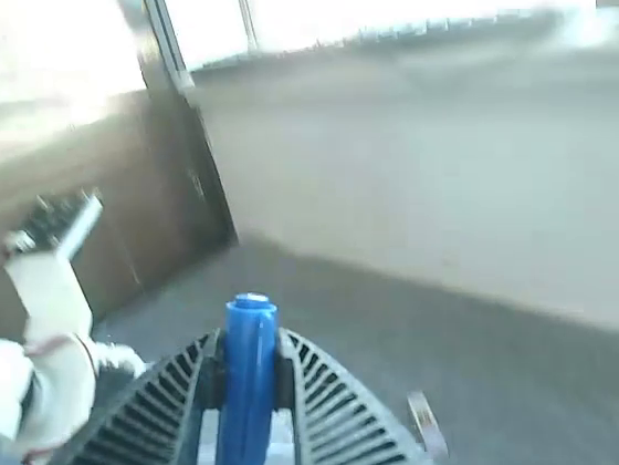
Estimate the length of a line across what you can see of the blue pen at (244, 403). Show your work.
Physical span: about 1.3 cm
Opposite edges: (225, 402), (276, 406)
Span in the image = sqrt((276 - 225)^2 + (406 - 402)^2) = 51 px
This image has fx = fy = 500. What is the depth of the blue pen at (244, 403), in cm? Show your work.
Depth = focal length * physical span / span in the image = 500 * 1.3 / 51 = 12.7 cm
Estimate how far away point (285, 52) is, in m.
0.656
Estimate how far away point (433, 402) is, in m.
0.471
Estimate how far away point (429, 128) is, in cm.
57.2
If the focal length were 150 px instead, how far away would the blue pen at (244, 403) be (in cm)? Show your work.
Depth = focal length * physical span / span in the image = 150 * 1.3 / 51 = 3.8 cm
